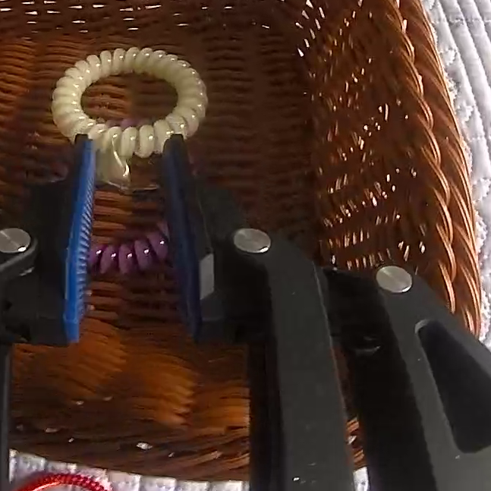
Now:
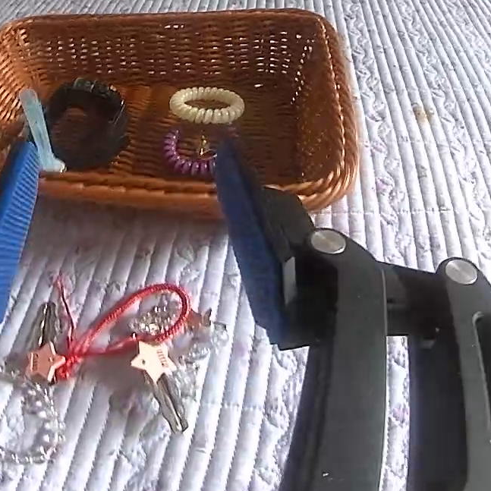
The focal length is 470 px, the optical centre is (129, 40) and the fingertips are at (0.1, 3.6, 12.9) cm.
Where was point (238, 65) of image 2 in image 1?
out of view
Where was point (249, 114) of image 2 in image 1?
[217, 112]
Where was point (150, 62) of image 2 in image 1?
out of view
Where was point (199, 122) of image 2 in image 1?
[113, 156]
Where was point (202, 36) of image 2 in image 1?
out of view
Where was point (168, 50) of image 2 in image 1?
out of view
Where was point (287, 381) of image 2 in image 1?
out of view
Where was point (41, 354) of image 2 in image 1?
out of view
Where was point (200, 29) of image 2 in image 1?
out of view
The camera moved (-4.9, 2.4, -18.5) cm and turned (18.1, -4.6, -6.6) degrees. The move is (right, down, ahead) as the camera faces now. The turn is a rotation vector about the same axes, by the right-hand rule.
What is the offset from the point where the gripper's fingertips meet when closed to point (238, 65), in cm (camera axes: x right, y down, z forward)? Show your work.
In image 1: out of view, so can't triangulate
Depth by eye ≈ 37.3 cm
Right of the camera ≈ 8.8 cm
Down from the camera ≈ 2.1 cm
From the fingertips = (right, down, depth) - fingertips = (8.8, 2.1, 37.3) - (0.1, 3.6, 12.9) = (8.7, -1.5, 24.4) cm
Is that point where the fingertips would close? no
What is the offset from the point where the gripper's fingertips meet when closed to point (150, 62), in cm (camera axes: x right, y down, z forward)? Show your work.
In image 1: out of view, so can't triangulate
Depth by eye ≈ 39.4 cm
Right of the camera = (x - centre x) * depth / focal length = (150 - 129) * 39.4 / 470 = 1.8 cm
Down from the camera = (y - centre y) * depth / focal length = (62 - 40) * 39.4 / 470 = 1.8 cm
From the fingertips = (right, down, depth) - fingertips = (1.8, 1.8, 39.4) - (0.1, 3.6, 12.9) = (1.7, -1.8, 26.5) cm
Is that point where the fingertips would close? no
